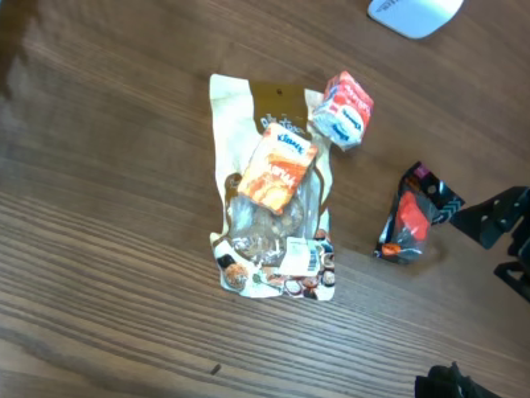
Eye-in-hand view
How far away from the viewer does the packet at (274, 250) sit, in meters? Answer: around 0.434 m
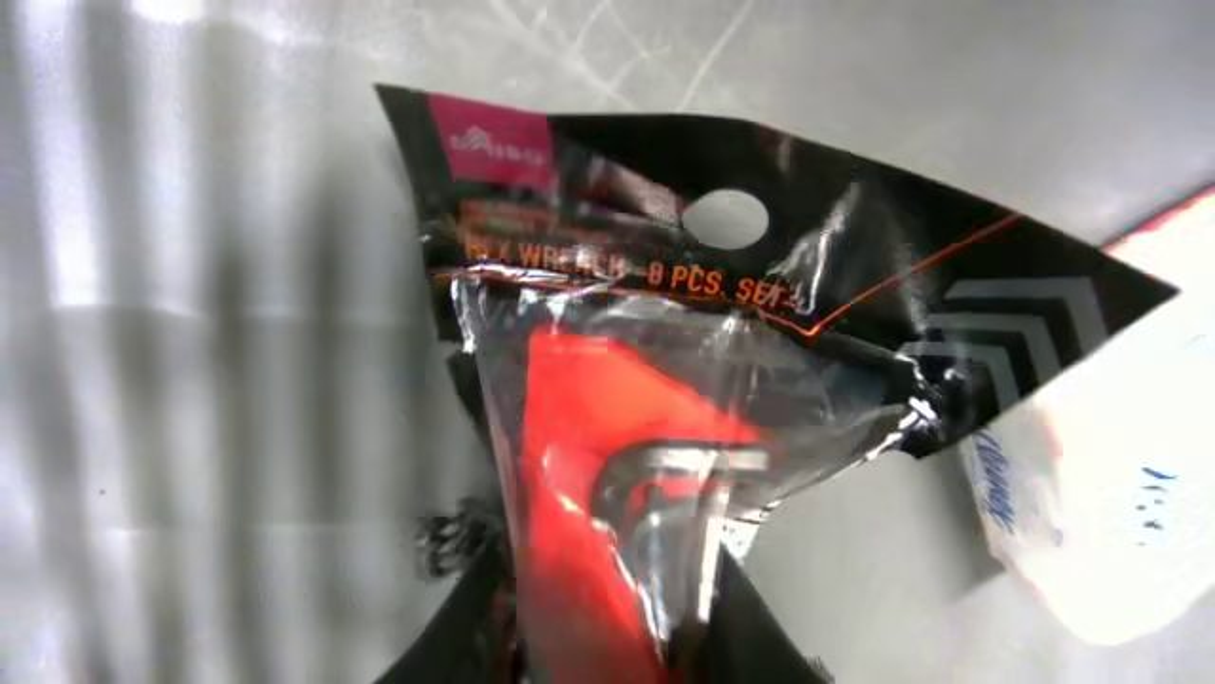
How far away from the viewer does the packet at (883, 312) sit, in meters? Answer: around 0.089 m
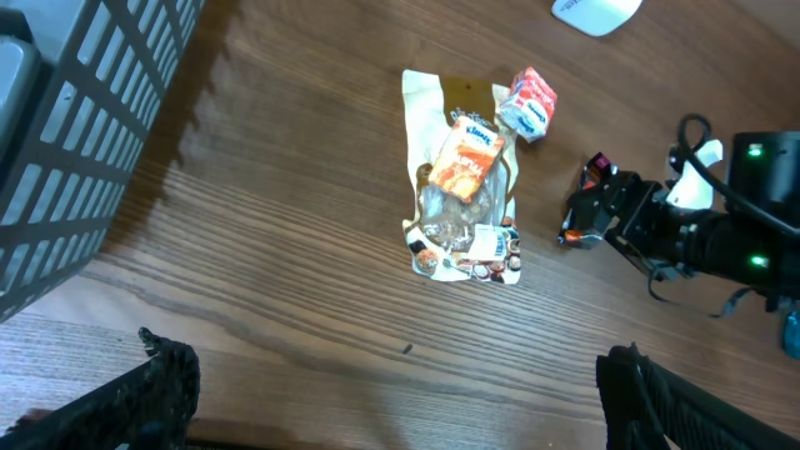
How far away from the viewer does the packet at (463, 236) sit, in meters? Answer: around 0.434 m
